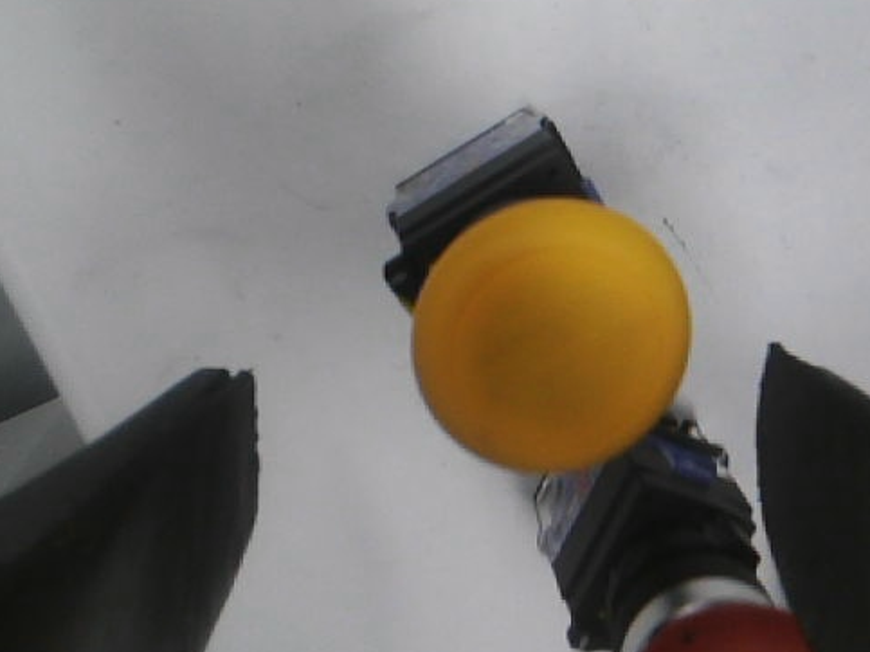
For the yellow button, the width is 3.7 cm.
